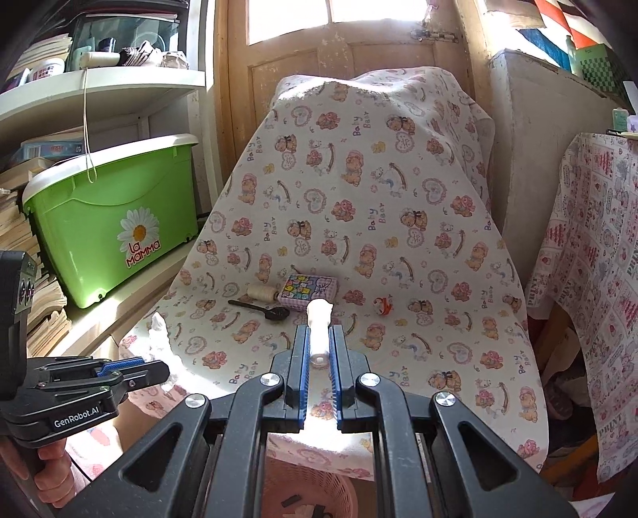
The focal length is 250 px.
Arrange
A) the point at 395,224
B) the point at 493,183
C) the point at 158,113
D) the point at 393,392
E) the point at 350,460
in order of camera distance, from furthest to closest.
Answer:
the point at 158,113 > the point at 493,183 > the point at 395,224 > the point at 350,460 > the point at 393,392

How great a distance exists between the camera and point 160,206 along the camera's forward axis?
456mm

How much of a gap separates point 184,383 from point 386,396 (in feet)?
0.841

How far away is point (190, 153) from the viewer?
49.8cm

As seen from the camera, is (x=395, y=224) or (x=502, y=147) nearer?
(x=395, y=224)

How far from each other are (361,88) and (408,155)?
12.7 cm

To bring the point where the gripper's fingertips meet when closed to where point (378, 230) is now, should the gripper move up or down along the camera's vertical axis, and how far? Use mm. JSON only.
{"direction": "up", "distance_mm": 89}

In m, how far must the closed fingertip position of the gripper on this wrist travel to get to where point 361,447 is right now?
0.128

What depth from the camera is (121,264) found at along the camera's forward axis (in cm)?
37.9

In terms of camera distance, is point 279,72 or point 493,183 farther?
point 279,72

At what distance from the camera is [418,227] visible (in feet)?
1.038

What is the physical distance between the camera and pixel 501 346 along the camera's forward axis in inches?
9.35

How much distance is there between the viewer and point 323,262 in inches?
14.52

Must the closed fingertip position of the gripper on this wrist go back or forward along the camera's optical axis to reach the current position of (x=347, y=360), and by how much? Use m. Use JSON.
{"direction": "back", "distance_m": 0.036}

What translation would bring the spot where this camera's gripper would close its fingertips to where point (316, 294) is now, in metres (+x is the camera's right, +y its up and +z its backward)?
(-0.005, 0.001, -0.201)

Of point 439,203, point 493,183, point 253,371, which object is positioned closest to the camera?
point 253,371

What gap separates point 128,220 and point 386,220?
48.1 centimetres

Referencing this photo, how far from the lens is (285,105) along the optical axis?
315 mm

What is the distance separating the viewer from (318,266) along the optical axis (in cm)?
37.2

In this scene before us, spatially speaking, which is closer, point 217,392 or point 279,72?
point 217,392

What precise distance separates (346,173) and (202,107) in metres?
0.459

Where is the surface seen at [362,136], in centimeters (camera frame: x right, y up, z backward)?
(5.7, 17.5, -28.7)

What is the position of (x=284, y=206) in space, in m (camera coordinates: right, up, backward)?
(-0.053, 0.093, -0.359)

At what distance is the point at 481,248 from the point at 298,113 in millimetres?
329

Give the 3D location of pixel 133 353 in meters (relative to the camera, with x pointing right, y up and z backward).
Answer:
(-0.269, -0.123, -0.264)

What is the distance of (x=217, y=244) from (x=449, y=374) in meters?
0.383

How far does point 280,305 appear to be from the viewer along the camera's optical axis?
360 millimetres
